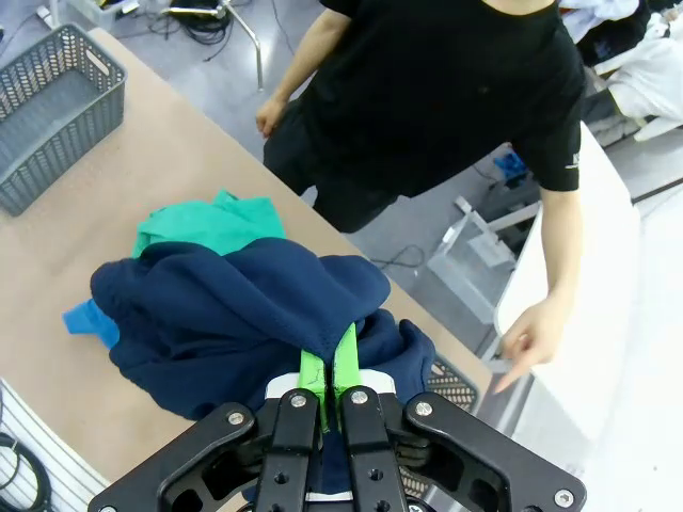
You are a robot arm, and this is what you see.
**Question:** Estimate the camera's range to the spot at (122, 456).
Options: 1.6 ft | 2.9 ft | 5.4 ft
**Answer:** 1.6 ft

**Question:** Say which is nearer to the lens: the spot at (417, 198) or the spot at (104, 105).
Options: the spot at (104, 105) | the spot at (417, 198)
**Answer:** the spot at (104, 105)

**Question:** i need the depth for the spot at (612, 139)
Options: 12.0 ft | 8.3 ft
**Answer:** 8.3 ft

